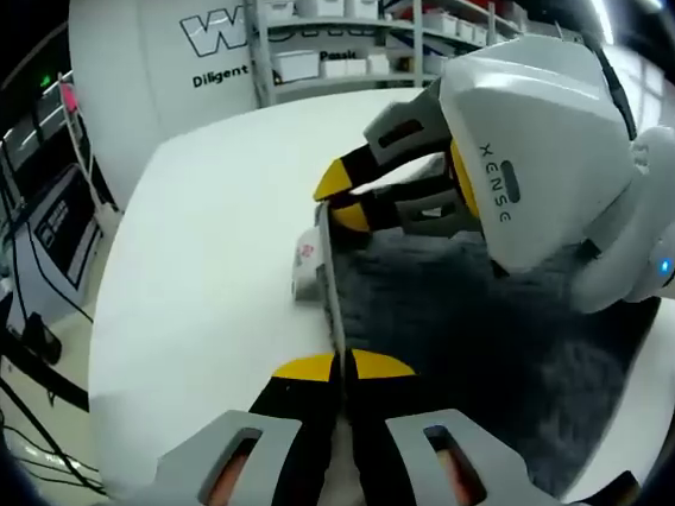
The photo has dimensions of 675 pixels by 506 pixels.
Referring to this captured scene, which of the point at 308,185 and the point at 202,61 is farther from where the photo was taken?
the point at 202,61

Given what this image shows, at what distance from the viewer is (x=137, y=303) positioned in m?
0.191

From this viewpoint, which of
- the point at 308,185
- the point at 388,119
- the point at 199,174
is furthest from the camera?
the point at 199,174

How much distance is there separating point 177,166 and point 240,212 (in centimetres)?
30.6

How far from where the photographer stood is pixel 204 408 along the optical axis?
127 millimetres

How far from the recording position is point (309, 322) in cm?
17.5

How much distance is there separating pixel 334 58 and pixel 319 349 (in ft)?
8.993

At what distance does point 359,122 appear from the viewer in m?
0.498

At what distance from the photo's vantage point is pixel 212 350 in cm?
16.0

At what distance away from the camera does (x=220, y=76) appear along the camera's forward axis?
1672 mm

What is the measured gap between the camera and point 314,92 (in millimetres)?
2159

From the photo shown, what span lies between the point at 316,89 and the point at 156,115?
160.4 centimetres

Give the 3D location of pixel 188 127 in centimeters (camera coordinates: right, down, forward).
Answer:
(-140.1, -115.0, 183.4)

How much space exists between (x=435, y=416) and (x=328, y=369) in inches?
1.97

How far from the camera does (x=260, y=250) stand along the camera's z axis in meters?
0.233

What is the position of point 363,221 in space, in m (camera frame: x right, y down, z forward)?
(0.023, -0.028, 0.224)

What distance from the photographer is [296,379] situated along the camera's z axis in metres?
0.089

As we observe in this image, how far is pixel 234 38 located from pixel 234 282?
244.6 centimetres

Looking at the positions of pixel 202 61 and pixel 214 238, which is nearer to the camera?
pixel 214 238

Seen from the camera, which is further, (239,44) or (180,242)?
(239,44)

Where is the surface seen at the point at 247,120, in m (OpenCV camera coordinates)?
(-0.263, -0.382, 0.627)

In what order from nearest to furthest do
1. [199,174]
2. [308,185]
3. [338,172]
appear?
1. [338,172]
2. [308,185]
3. [199,174]

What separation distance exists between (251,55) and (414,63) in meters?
1.607
